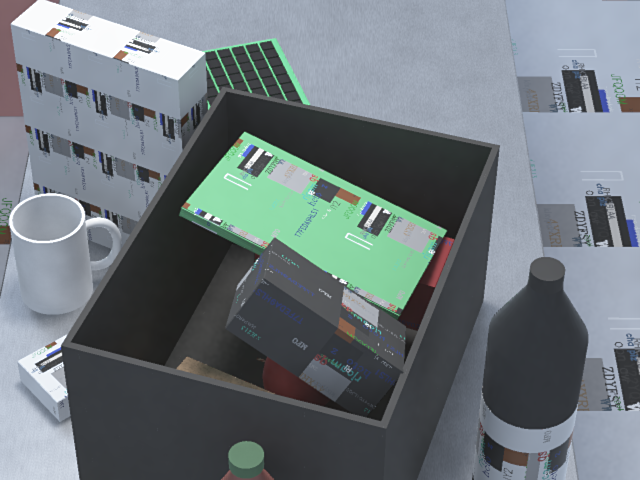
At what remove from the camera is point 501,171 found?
197.6cm

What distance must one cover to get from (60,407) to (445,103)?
681 millimetres

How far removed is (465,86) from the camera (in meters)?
2.100

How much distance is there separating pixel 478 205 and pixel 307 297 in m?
0.261

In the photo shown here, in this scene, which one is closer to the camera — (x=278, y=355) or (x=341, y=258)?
(x=278, y=355)

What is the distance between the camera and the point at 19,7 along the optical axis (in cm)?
308.9

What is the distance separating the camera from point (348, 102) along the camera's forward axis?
2.073m

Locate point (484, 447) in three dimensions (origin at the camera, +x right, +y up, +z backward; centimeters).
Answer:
(15.2, -19.2, -152.1)

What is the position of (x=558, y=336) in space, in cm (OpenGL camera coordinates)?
(20.5, -8.3, -141.1)

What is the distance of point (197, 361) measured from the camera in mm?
1668

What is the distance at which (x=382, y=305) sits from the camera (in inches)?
60.56

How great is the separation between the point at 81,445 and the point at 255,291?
0.258m

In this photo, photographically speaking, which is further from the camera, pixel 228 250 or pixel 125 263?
pixel 228 250

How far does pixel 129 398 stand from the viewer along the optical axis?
1467 millimetres

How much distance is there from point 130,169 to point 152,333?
0.655 feet

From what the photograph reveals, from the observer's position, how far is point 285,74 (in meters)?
2.087

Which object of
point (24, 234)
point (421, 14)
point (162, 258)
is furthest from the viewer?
point (421, 14)
